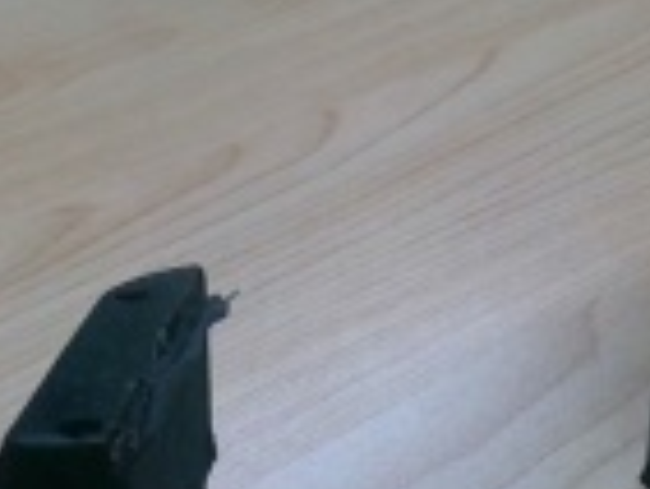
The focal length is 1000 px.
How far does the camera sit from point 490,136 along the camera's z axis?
0.30 metres

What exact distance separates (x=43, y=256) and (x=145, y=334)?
0.18m

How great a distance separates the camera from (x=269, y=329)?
24.5 cm

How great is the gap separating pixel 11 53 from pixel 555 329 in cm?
18.1

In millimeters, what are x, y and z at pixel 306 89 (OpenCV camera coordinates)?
(-5, -47, 308)

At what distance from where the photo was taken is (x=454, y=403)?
23.5cm

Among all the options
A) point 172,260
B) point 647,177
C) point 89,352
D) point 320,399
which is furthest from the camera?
point 647,177

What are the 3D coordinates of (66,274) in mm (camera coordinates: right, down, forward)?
(-64, 8, 250)

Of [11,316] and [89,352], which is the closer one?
[89,352]

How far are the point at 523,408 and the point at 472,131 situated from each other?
0.322ft

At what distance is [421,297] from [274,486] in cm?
6.7

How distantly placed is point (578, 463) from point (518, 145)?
0.354 ft

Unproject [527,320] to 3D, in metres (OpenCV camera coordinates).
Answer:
(0.052, 0.020, 0.255)

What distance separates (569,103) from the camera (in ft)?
1.04

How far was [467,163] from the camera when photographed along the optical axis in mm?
292

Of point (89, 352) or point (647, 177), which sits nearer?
point (89, 352)

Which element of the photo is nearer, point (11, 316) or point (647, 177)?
point (11, 316)

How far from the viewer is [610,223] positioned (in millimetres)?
282

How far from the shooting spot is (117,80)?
11.90 inches

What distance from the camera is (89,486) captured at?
7.0cm

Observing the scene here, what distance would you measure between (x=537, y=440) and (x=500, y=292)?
0.145 feet

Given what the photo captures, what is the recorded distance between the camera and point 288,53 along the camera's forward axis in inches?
12.54

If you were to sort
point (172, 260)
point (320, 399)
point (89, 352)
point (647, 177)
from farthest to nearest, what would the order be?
1. point (647, 177)
2. point (172, 260)
3. point (320, 399)
4. point (89, 352)
